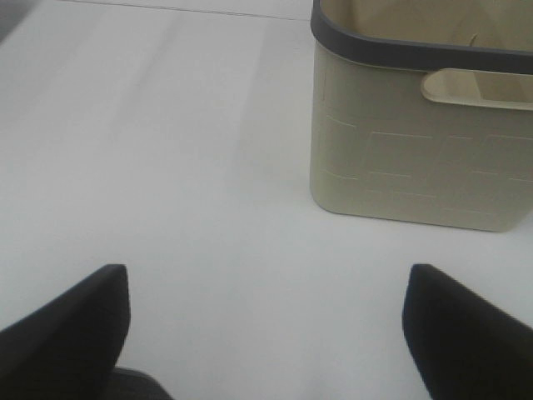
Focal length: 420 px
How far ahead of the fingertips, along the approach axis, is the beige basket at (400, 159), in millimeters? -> 232 mm
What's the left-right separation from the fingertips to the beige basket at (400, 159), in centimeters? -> Right by 11.6 cm
